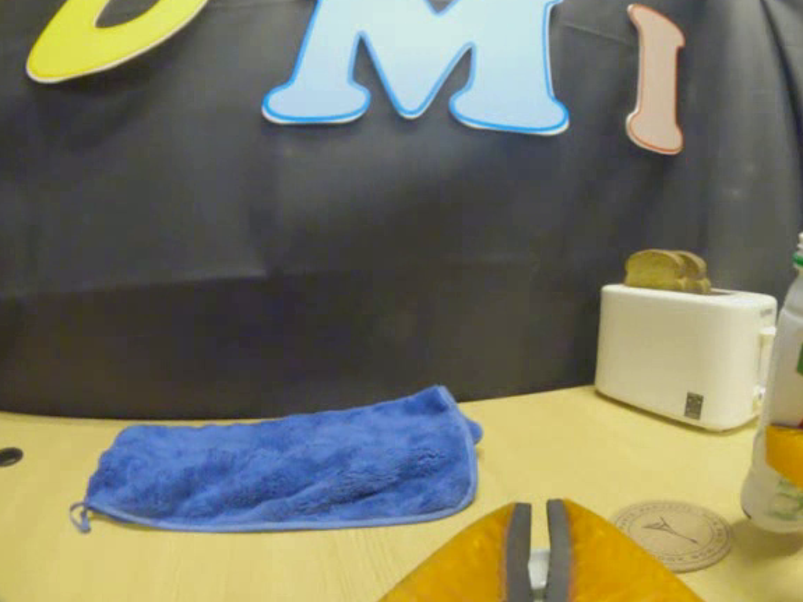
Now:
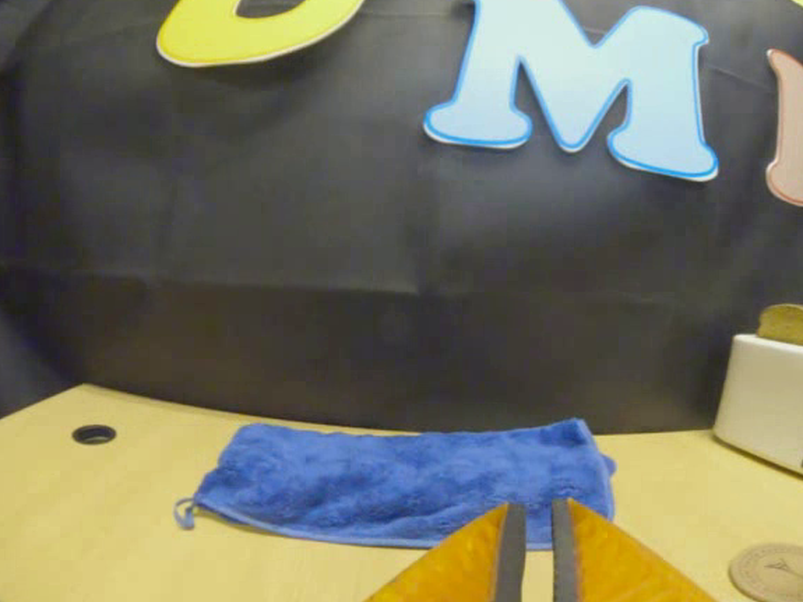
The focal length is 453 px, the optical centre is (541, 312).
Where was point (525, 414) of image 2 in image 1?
[393, 387]
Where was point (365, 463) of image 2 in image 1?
[227, 450]
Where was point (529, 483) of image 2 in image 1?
[387, 455]
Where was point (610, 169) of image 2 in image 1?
[455, 132]
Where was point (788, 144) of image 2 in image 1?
[649, 94]
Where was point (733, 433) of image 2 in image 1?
[614, 387]
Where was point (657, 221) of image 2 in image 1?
[505, 180]
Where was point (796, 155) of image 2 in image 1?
[659, 105]
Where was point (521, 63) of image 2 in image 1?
[362, 37]
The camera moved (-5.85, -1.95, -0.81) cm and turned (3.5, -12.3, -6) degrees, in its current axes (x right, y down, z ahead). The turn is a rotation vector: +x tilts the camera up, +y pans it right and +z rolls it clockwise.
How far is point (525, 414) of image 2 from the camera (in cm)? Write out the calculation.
Match in image 1: (393, 387)
Lens distortion: too large to triangulate
Estimated depth ≈ 57.4 cm
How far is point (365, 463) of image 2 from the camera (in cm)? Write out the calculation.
Match in image 1: (227, 450)
Lens distortion: too large to triangulate
Estimated depth ≈ 36.2 cm
